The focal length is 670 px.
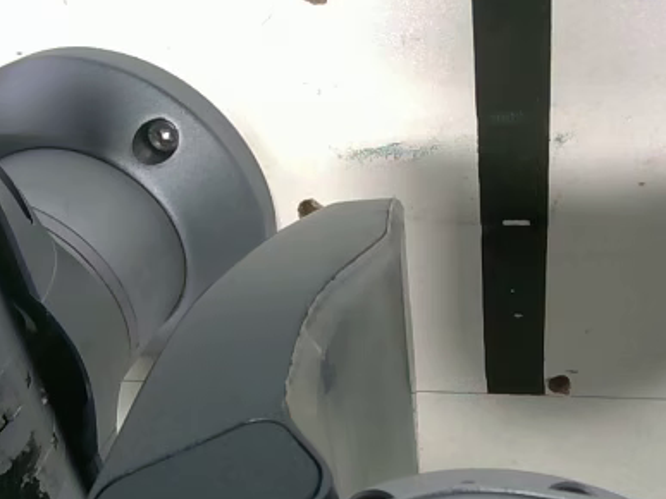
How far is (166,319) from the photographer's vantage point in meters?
0.209

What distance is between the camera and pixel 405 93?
0.186 m

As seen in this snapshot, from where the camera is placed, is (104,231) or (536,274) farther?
(536,274)

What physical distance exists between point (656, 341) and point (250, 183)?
138mm

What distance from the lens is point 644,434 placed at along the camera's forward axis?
22.9cm

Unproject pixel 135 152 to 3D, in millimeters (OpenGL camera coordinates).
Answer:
(-55, 27, -194)

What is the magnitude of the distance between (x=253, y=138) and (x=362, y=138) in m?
0.033

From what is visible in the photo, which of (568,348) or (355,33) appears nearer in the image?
(355,33)

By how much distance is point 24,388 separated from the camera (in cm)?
14.2

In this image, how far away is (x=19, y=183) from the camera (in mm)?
179

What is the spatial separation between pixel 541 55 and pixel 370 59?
45 millimetres

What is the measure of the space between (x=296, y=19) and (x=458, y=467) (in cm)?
17.3

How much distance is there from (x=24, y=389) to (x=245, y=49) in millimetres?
104

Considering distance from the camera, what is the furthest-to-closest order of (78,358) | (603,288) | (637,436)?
(637,436), (603,288), (78,358)

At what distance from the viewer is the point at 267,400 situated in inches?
3.08

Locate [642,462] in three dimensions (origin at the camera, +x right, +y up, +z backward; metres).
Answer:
(0.114, -0.078, -0.236)

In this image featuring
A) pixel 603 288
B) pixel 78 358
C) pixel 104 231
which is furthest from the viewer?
pixel 603 288

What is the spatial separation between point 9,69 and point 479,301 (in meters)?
0.155

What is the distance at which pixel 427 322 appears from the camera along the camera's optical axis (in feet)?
0.735

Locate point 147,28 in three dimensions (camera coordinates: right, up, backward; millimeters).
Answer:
(-51, 61, -193)

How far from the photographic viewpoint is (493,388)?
233 millimetres

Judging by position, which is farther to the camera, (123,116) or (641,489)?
(641,489)

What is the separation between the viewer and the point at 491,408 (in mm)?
238
